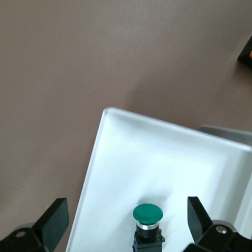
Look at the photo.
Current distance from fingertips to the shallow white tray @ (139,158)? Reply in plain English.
The Euclidean distance from the gripper fingertips to the shallow white tray @ (139,158) is 11.3 cm.
